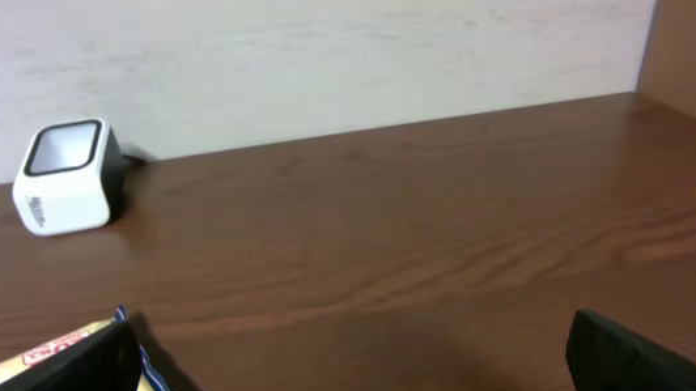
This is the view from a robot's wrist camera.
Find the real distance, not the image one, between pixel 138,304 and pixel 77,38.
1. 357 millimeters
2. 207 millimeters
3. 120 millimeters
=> 1
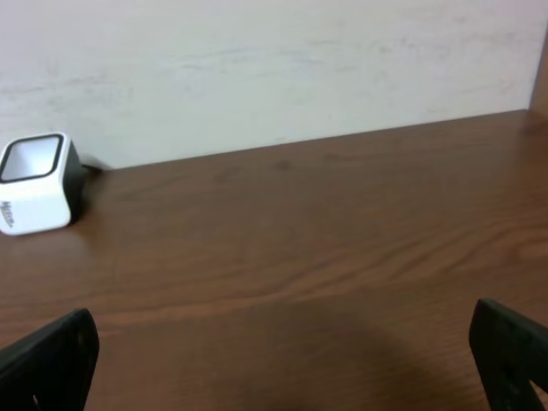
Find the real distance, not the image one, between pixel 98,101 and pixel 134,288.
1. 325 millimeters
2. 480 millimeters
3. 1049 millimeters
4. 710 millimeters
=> 1
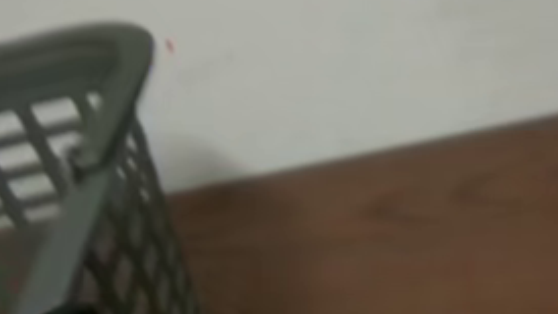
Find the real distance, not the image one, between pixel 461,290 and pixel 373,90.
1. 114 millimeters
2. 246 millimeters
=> 2
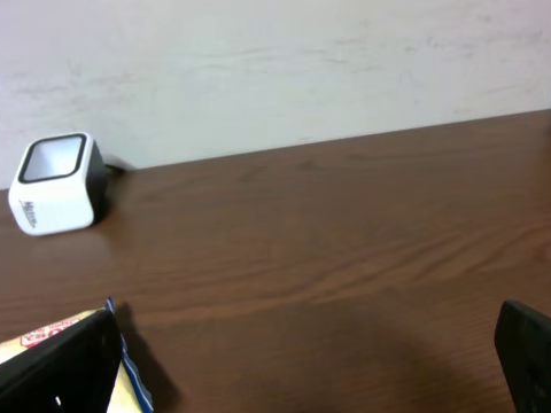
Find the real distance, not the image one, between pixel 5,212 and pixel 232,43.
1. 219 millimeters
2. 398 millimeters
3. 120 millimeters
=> 2
